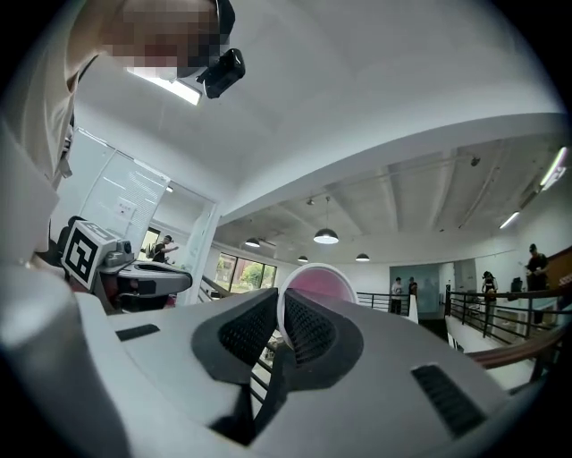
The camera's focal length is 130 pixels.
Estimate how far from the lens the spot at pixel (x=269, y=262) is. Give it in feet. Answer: approximately 20.8 feet
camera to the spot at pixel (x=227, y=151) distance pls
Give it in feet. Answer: approximately 8.1 feet
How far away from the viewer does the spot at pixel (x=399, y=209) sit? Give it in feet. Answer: approximately 11.3 feet
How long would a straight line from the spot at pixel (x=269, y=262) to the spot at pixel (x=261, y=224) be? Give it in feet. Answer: approximately 6.7 feet
